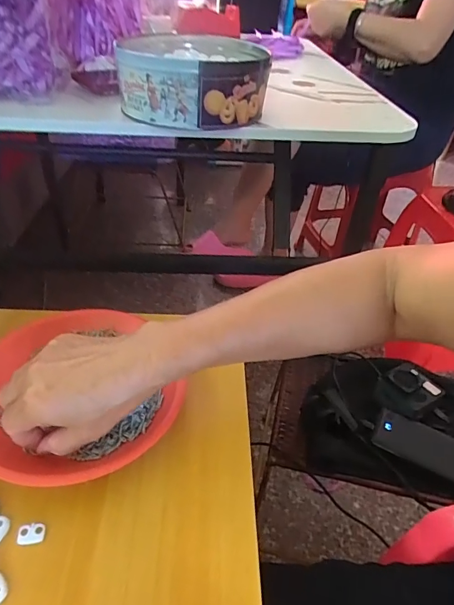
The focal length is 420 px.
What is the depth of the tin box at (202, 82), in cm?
56.0
